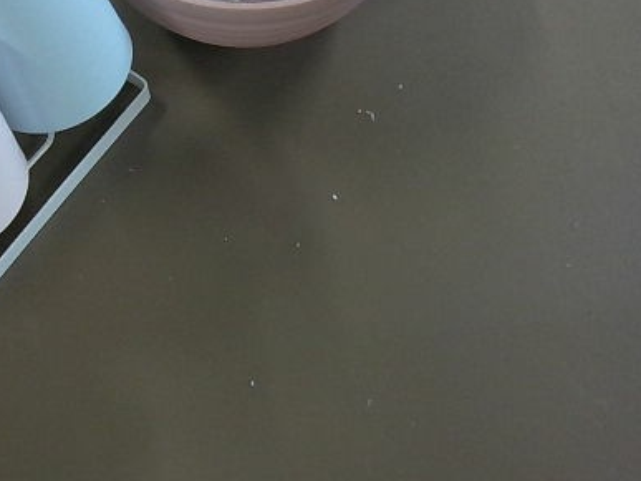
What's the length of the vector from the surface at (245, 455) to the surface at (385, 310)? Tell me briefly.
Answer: 10.4 cm
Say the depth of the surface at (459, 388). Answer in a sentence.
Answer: The depth is 40.6 cm.
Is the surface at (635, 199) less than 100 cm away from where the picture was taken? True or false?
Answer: true
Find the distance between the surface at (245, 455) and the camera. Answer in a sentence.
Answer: I'd say 38.6 cm.
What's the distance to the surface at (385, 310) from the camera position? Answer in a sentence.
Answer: The surface at (385, 310) sits about 41.5 cm away.
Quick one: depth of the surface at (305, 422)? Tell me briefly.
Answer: Maybe 39.4 cm.
